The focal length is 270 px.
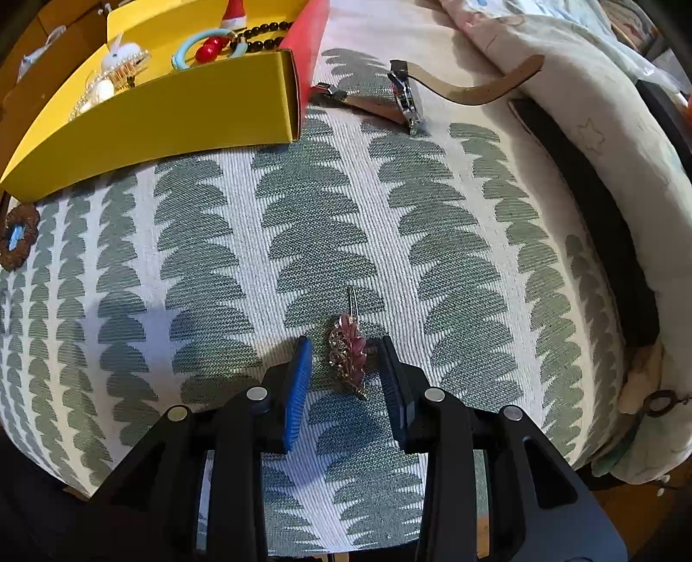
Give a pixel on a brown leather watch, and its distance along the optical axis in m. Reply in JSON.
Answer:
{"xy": [407, 97], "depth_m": 0.121}

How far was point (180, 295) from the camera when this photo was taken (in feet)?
0.395

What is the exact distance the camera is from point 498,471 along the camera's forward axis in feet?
0.166

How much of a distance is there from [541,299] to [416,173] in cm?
10.5

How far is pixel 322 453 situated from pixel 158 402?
9.2cm

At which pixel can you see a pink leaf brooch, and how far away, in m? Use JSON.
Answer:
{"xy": [349, 355], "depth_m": 0.113}

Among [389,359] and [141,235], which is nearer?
[389,359]

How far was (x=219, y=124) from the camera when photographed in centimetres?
10.6

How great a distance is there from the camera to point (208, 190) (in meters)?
0.125

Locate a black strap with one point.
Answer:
(606, 242)

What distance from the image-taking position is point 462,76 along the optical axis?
0.179 m

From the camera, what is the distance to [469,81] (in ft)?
0.586

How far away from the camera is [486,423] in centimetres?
6.9

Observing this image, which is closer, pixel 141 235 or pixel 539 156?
pixel 141 235

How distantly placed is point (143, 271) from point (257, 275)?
0.236 feet

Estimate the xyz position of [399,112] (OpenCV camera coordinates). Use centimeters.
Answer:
(3.7, -10.6, 14.6)

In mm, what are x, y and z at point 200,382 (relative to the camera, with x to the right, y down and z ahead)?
(-70, 52, 113)

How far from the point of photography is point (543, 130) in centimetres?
17.8

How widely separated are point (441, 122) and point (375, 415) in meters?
0.183
